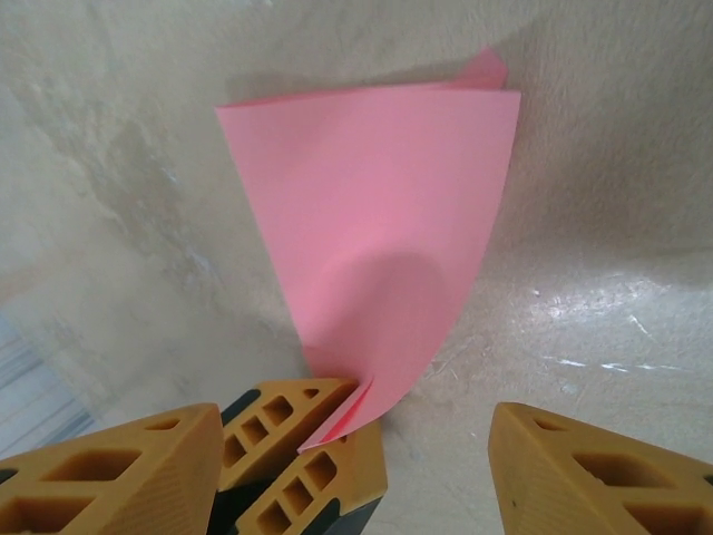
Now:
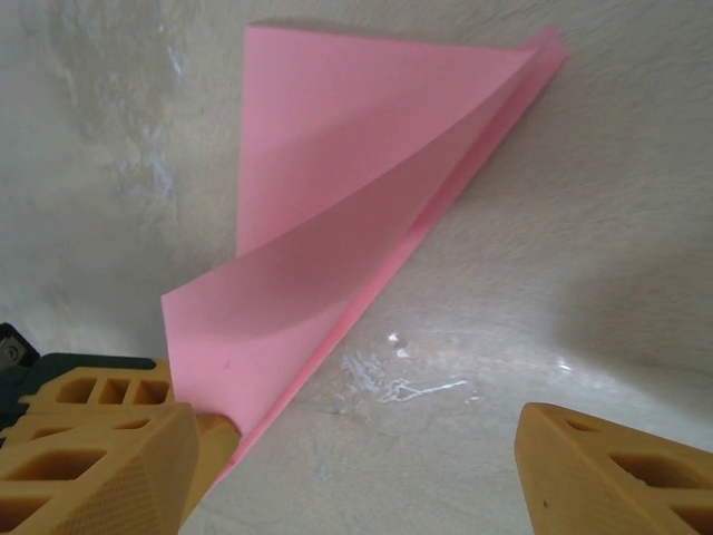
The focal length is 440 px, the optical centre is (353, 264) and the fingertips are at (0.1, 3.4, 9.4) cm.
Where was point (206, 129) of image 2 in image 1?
[211, 214]
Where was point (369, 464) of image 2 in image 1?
[443, 435]
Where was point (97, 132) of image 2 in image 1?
[148, 247]
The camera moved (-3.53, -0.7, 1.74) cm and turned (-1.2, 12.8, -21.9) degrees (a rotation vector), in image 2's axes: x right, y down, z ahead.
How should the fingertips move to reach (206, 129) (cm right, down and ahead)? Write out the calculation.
In image 1: (211, 214)
Lens distortion: small
Corrected for the turn = (211, 214) rotated by (1.2, -12.8, 21.9) degrees = (129, 125)
Parallax in x = 129 - 206 = -77 px
Pixels from centre = 129 - 353 = -224 px
Depth = (focal length * move right - pixels from centre * move ahead) / parallax = (440 * (-3.53) - (-224) * 1.74) / (-77) = (-1553.2 - (-389.76)) / (-77) = -1163.44 / (-77) = 15.1 cm
Right of the camera = (x - centre x) * depth / focal length = (206 - 353) * 15.1 / 440 = -5.0 cm
Down from the camera = (y - centre y) * depth / focal length = (129 - 264) * 15.1 / 440 = -4.6 cm
From the fingertips = (right, down, depth) - fingertips = (-5.0, -4.6, 15.1) - (0.1, 3.4, 9.4) = (-5.1, -8.0, 5.7) cm
Between the fingers? no
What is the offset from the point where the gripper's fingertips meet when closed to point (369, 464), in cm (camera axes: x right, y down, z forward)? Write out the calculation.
In image 1: (443, 435)
Lens distortion: small
Corrected for the turn = (443, 435) rotated by (1.2, -12.8, 21.9) degrees = (278, 426)
Parallax in x = 278 - 369 = -91 px
Pixels from centre = 278 - 353 = -75 px
Depth = (focal length * move right - pixels from centre * move ahead) / parallax = (440 * (-3.53) - (-75) * 1.74) / (-91) = (-1553.2 - (-130.5)) / (-91) = -1422.7 / (-91) = 15.6 cm
Right of the camera = (x - centre x) * depth / focal length = (369 - 353) * 15.6 / 440 = 0.6 cm
Down from the camera = (y - centre y) * depth / focal length = (464 - 264) * 15.6 / 440 = 7.1 cm
From the fingertips = (right, down, depth) - fingertips = (0.6, 7.1, 15.6) - (0.1, 3.4, 9.4) = (0.5, 3.7, 6.2) cm
Between the fingers? no
